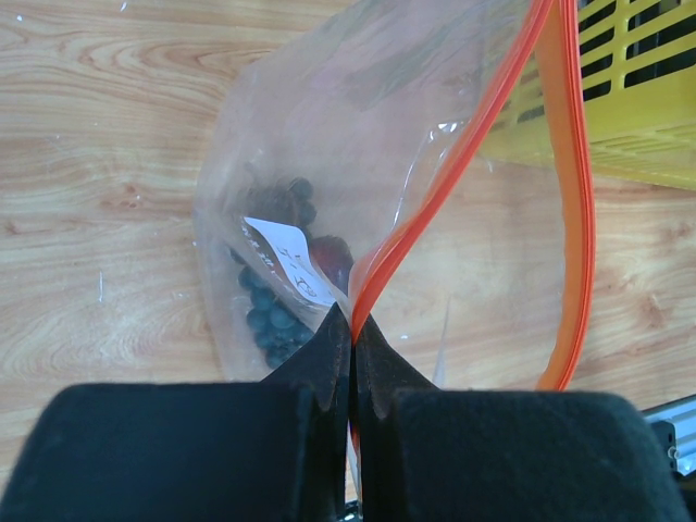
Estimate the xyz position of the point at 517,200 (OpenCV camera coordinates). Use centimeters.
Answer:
(16.1, -6.4, 42.0)

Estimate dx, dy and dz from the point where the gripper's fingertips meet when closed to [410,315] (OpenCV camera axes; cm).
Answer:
(5.1, 2.8, 23.5)

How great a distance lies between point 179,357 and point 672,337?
55.0 centimetres

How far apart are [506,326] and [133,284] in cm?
33.6

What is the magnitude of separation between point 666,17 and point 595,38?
0.043m

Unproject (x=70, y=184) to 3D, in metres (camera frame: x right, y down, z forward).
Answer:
(-0.198, -0.056, 0.292)

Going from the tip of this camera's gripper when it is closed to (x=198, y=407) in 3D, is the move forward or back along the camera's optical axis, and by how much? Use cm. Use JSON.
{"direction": "back", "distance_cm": 11.6}

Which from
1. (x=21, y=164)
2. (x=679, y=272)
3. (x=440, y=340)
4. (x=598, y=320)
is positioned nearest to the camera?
(x=21, y=164)

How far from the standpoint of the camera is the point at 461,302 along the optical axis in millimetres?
403

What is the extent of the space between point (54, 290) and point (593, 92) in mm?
401

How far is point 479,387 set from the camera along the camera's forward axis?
0.413 meters

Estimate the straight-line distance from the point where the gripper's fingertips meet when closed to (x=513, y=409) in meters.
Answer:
0.117

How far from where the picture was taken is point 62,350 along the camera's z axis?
0.964 feet

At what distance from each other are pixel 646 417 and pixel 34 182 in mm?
643

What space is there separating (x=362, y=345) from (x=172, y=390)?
0.074 m

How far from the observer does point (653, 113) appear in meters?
0.258

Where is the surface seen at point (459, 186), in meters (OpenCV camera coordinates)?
(0.098, -0.073, 0.397)

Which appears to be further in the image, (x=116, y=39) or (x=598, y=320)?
(x=598, y=320)

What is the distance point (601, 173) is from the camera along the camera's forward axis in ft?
1.435

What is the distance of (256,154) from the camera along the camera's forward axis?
326 millimetres

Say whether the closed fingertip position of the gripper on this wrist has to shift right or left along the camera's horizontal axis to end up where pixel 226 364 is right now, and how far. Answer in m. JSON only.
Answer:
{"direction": "left", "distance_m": 0.099}

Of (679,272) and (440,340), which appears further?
(679,272)

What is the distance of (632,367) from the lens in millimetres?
485

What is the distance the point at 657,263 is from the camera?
0.493 metres

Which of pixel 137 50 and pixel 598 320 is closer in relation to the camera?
pixel 137 50

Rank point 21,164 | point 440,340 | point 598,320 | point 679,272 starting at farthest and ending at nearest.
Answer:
point 679,272 → point 598,320 → point 440,340 → point 21,164

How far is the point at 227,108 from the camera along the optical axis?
0.325 metres
